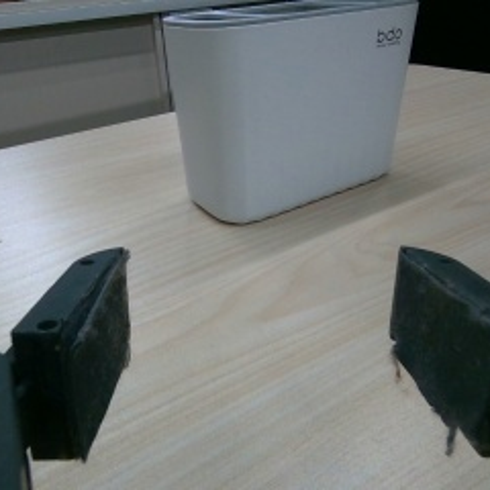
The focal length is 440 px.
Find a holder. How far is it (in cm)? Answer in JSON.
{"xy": [292, 101], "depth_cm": 23.9}
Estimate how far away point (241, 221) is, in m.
0.266
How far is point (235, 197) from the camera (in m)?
0.258
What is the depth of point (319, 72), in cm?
23.9
